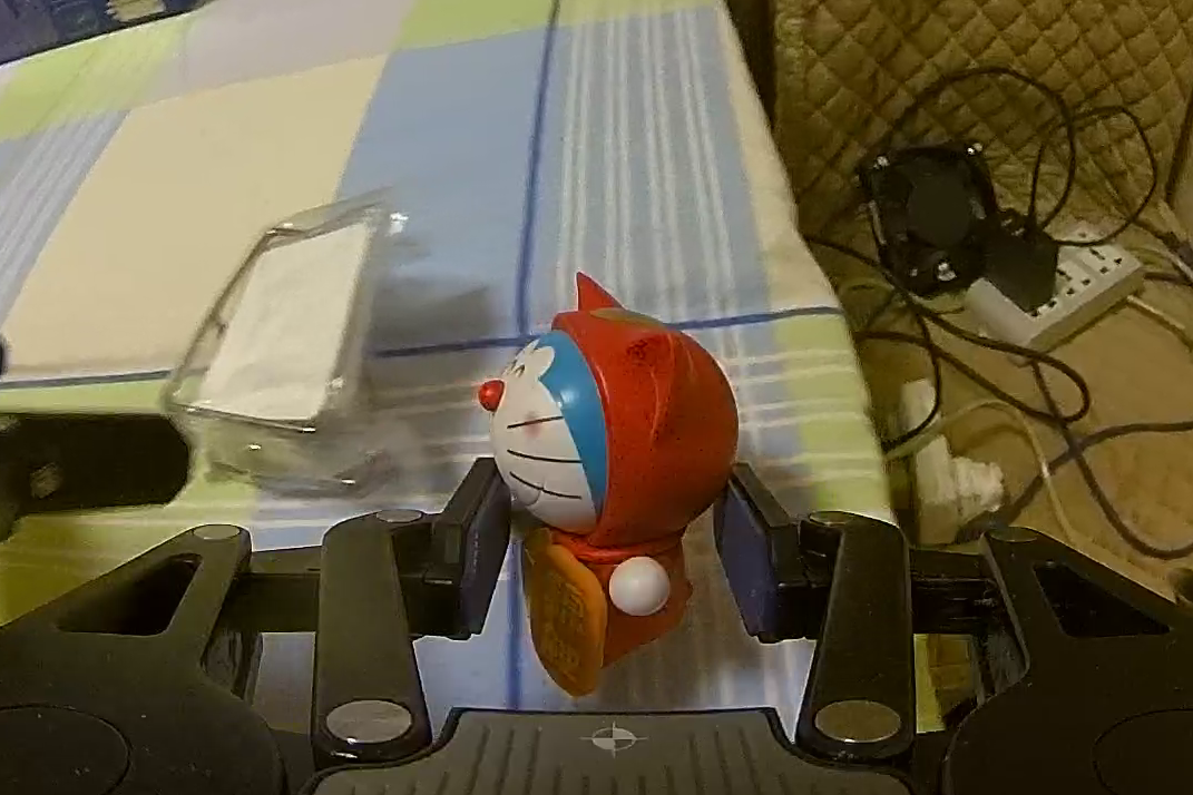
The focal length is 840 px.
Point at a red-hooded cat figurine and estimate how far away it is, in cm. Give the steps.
Location: (616, 413)
Edge pixels: (513, 499), (736, 450)
Apparent span = √((736 - 513)² + (499 - 450)²) = 228 px
Physical span ≈ 3.5 cm
Depth = focal length · physical span / apparent span = 840 · 3.5 / 228 = 12.9 cm
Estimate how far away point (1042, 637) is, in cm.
6.4
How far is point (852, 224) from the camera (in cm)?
67.1
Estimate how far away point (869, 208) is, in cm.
65.4
